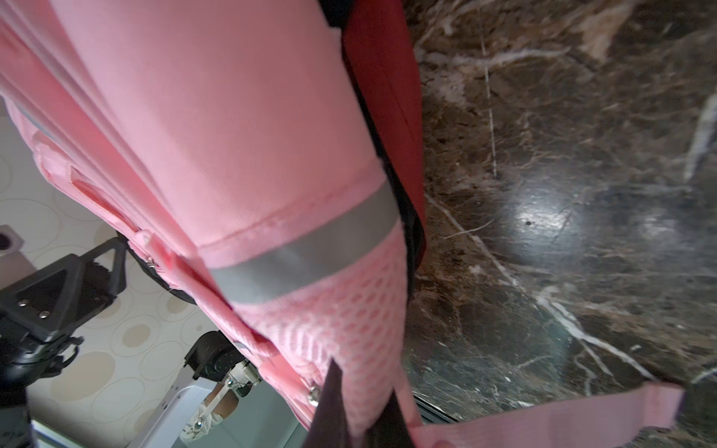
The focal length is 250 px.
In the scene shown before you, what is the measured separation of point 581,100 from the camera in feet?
0.330

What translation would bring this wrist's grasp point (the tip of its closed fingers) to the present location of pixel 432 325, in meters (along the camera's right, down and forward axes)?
(0.071, 0.040, 0.143)

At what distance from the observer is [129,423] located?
697 mm

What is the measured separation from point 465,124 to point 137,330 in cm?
91.5

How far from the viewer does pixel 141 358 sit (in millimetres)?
700

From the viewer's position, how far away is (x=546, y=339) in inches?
6.72

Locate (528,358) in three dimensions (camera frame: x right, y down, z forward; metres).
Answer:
(0.130, 0.096, 0.190)

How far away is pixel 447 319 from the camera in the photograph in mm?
220

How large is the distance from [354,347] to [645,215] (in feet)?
0.447

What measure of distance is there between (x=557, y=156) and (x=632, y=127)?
24mm

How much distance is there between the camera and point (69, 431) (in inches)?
23.61

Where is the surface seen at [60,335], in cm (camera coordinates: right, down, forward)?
(-34.0, 12.0, 28.7)

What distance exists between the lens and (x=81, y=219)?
57.0 centimetres

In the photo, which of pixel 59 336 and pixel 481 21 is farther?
pixel 59 336

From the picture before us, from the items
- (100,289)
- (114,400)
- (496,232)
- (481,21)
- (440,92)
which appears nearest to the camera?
(481,21)

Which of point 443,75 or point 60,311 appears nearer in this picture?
point 443,75

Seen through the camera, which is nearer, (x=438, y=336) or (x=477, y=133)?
(x=477, y=133)

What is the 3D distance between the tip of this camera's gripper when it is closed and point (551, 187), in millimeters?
119

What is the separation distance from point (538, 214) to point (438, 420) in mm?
324

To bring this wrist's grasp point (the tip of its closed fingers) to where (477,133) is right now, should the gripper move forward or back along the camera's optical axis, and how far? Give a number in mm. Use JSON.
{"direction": "forward", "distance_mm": 34}

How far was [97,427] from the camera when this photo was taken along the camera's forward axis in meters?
0.641

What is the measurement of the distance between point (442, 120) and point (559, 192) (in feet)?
0.217

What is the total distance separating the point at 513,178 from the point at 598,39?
0.057 meters

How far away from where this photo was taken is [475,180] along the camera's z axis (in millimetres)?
142

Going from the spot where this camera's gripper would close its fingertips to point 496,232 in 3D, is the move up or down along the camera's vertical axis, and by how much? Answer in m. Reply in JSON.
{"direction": "up", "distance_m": 0.045}

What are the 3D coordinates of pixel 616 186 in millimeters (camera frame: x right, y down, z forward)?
(113, -15, 109)

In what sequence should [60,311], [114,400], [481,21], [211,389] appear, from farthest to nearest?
[114,400]
[211,389]
[60,311]
[481,21]
